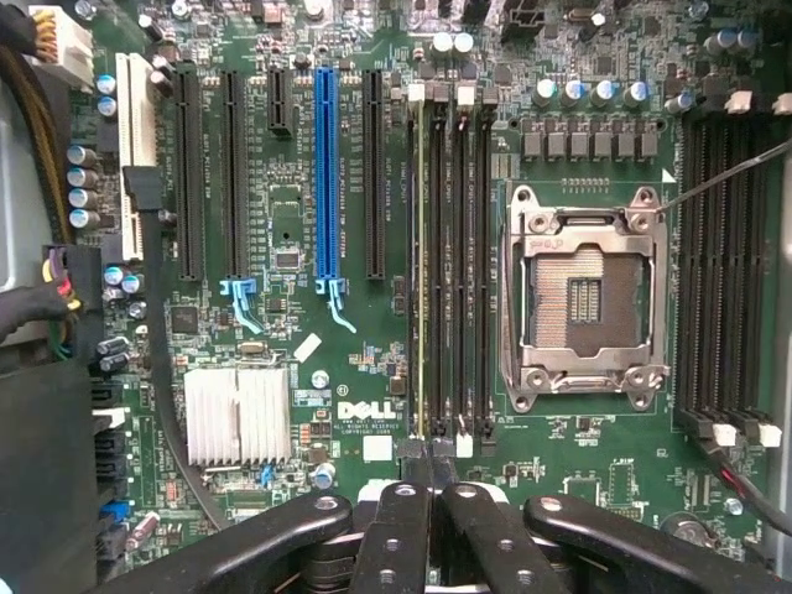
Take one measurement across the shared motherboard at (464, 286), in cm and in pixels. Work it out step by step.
Physical span ≈ 31.3 cm
Edges: (104, 286), (775, 286)
Span in pixels = 775 - 104 = 671 px
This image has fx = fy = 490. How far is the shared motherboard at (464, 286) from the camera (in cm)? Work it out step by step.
Distance = focal length · physical span / span in pixels = 490 · 31.3 / 671 = 22.9 cm
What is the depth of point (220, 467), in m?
0.223
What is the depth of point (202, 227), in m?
0.222
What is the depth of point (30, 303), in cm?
16.3
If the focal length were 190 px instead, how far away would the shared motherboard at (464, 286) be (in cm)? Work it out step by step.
Distance = focal length · physical span / span in pixels = 190 · 31.3 / 671 = 8.9 cm
